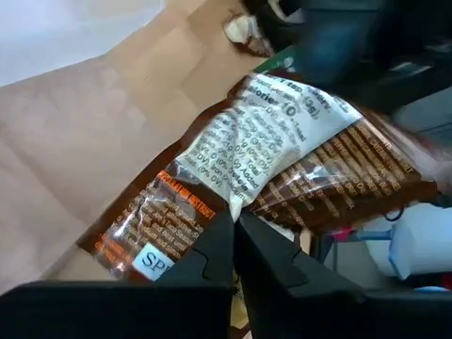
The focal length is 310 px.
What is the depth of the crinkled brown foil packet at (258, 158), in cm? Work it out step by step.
Physical span ≈ 5.6 cm
Edges: (238, 83), (277, 224)
Span in the image = √((277 − 238)² + (224 − 83)²) = 146 px
Distance from the camera = focal length × physical span / span in the image = 310 × 5.6 / 146 = 11.9 cm
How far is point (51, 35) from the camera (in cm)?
23.3
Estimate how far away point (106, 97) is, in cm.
25.2
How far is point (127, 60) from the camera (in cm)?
28.5
